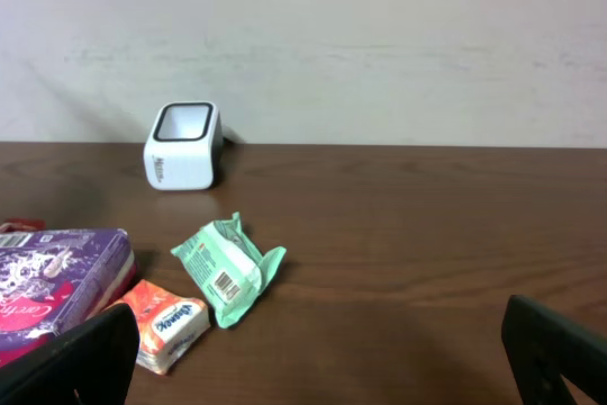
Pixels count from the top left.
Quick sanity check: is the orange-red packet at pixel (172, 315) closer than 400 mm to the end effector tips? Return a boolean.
true

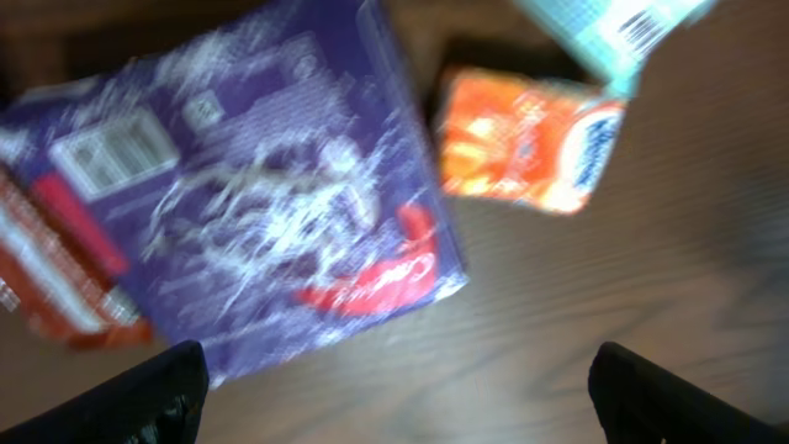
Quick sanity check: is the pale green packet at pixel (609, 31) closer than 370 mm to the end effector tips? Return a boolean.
true

